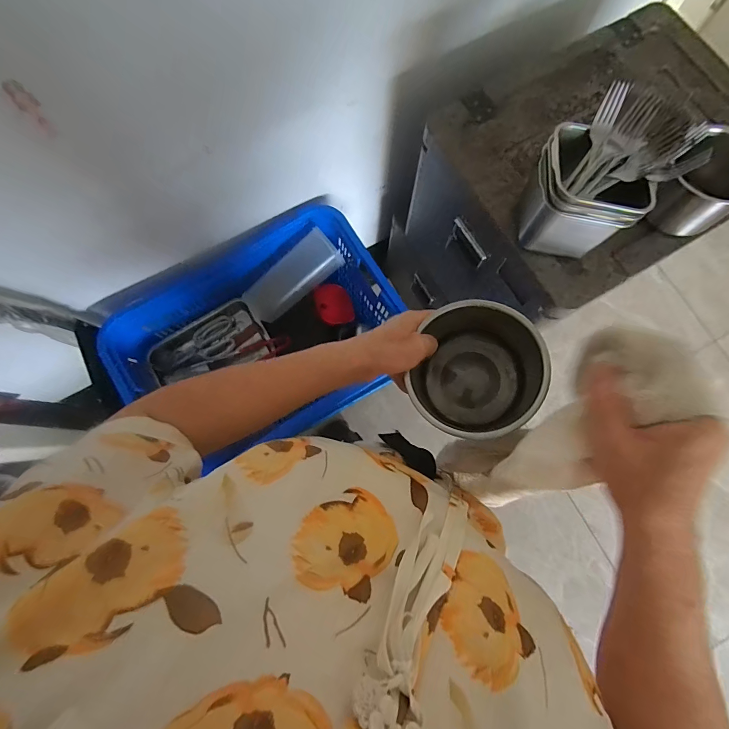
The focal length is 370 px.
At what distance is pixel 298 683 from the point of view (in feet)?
0.58

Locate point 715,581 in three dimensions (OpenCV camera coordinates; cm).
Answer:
(124.5, 76.8, 133.2)

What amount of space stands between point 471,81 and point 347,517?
78.9cm

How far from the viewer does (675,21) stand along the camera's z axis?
0.70 meters

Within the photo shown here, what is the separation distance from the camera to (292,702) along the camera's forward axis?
0.17 meters

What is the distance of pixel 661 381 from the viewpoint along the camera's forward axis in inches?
9.60

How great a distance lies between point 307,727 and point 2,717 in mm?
114

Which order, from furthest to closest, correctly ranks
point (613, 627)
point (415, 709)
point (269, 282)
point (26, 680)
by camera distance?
point (269, 282)
point (613, 627)
point (415, 709)
point (26, 680)

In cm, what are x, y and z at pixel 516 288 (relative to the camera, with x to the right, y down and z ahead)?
(27.0, -13.7, 65.7)

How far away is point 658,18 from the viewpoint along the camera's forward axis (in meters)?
0.70

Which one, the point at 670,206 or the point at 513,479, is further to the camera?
the point at 670,206

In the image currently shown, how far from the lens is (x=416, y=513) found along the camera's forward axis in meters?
0.27

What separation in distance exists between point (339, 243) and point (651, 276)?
1194 millimetres

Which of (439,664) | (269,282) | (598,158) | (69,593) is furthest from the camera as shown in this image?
(269,282)

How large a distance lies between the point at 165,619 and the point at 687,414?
315 mm

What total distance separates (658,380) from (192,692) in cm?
30.8

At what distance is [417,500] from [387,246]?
1.04 metres

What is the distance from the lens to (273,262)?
0.95 meters

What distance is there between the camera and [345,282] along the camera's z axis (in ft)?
3.31

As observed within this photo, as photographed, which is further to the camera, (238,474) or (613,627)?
(613,627)

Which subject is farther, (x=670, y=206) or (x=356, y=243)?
(x=356, y=243)

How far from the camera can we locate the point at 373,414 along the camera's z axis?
1297mm

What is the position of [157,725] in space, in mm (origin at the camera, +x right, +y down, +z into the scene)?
(-81, 141, 148)
